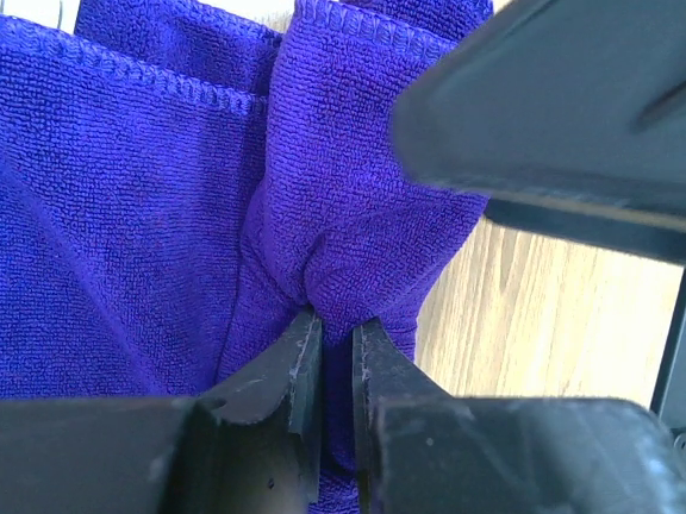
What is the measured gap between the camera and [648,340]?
304mm

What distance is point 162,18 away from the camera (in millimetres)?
131

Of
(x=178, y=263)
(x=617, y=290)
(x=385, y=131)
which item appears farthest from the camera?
(x=617, y=290)

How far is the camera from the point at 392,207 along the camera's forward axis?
122 mm

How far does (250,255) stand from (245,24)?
6.8 centimetres

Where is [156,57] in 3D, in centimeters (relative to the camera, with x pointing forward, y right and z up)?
(13.3, -5.2, 5.6)

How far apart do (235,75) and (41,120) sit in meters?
0.05

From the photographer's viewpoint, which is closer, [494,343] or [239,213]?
[239,213]

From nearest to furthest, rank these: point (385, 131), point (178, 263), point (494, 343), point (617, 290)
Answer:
point (385, 131) → point (178, 263) → point (494, 343) → point (617, 290)

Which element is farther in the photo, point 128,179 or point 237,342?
point 237,342

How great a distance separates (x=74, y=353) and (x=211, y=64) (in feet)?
0.30

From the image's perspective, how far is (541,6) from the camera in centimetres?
6.3

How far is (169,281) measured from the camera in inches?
5.43

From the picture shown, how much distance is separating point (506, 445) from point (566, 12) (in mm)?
58

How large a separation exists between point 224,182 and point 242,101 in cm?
2.4

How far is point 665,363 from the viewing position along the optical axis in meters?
0.32

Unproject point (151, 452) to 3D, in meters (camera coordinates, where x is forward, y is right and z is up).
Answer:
(0.035, -0.015, -0.015)

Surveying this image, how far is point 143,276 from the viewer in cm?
13.3

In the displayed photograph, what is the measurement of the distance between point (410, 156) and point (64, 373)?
11.9 centimetres

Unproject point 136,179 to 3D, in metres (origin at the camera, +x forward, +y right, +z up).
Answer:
(0.127, -0.055, 0.021)

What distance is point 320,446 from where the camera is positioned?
0.13m

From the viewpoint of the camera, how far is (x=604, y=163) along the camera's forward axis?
0.197 feet

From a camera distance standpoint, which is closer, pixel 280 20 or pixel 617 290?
pixel 280 20
